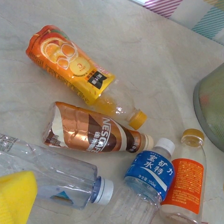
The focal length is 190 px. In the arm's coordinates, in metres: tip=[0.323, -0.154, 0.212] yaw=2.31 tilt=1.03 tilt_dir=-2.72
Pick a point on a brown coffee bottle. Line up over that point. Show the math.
Brown coffee bottle: pixel (93, 133)
Where the gripper would land: (67, 197)
Gap right in the image ~ 0.018 m
Gap up in the image ~ 0.074 m
Image right, in the arm's axes = (cos(yaw), sin(yaw)) = (cos(2.31), sin(2.31)) = (-0.674, 0.739)
Image up, in the arm's axes = (-sin(yaw), cos(yaw)) = (-0.739, -0.674)
Move = gap right * image right + gap up * image up = 0.018 * (-0.674, 0.739) + 0.074 * (-0.739, -0.674) = (-0.067, -0.037) m
New position = tip + move = (0.323, -0.154) + (-0.067, -0.037) = (0.256, -0.191) m
Length of the move = sqrt((-0.067)**2 + (-0.037)**2) = 0.077 m
Lined up to begin with (within 0.02 m)? 0.077 >= 0.02, so no
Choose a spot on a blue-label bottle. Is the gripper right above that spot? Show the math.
Blue-label bottle: pixel (148, 173)
Where the gripper would land: (67, 197)
Gap right in the image ~ 0.095 m
Gap up in the image ~ 0.030 m
Image right, in the arm's axes = (cos(yaw), sin(yaw)) = (cos(2.31), sin(2.31)) = (-0.674, 0.739)
Image up, in the arm's axes = (-sin(yaw), cos(yaw)) = (-0.739, -0.674)
Move = gap right * image right + gap up * image up = 0.095 * (-0.674, 0.739) + 0.030 * (-0.739, -0.674) = (-0.086, 0.050) m
New position = tip + move = (0.323, -0.154) + (-0.086, 0.050) = (0.237, -0.104) m
Length of the move = sqrt((-0.086)**2 + 0.050**2) = 0.099 m
Lined up (within 0.02 m)? 0.099 >= 0.02, so no
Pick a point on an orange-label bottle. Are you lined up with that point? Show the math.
Orange-label bottle: pixel (184, 186)
Where the gripper would land: (67, 197)
Gap right in the image ~ 0.158 m
Gap up in the image ~ 0.017 m
Image right, in the arm's axes = (cos(yaw), sin(yaw)) = (cos(2.31), sin(2.31)) = (-0.674, 0.739)
Image up, in the arm's axes = (-sin(yaw), cos(yaw)) = (-0.739, -0.674)
Move = gap right * image right + gap up * image up = 0.158 * (-0.674, 0.739) + 0.017 * (-0.739, -0.674) = (-0.119, 0.105) m
New position = tip + move = (0.323, -0.154) + (-0.119, 0.105) = (0.204, -0.049) m
Length of the move = sqrt((-0.119)**2 + 0.105**2) = 0.159 m
Lined up (within 0.02 m)? 0.159 >= 0.02, so no
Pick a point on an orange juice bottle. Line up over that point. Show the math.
Orange juice bottle: pixel (69, 66)
Where the gripper would land: (67, 197)
Gap right in the image ~ -0.026 m
Gap up in the image ~ 0.167 m
Image right, in the arm's axes = (cos(yaw), sin(yaw)) = (cos(2.31), sin(2.31)) = (-0.674, 0.739)
Image up, in the arm's axes = (-sin(yaw), cos(yaw)) = (-0.739, -0.674)
Move = gap right * image right + gap up * image up = -0.026 * (-0.674, 0.739) + 0.167 * (-0.739, -0.674) = (-0.106, -0.132) m
New position = tip + move = (0.323, -0.154) + (-0.106, -0.132) = (0.217, -0.286) m
Length of the move = sqrt((-0.106)**2 + (-0.132)**2) = 0.169 m
Lined up to begin with (within 0.02 m)? 0.169 >= 0.02, so no
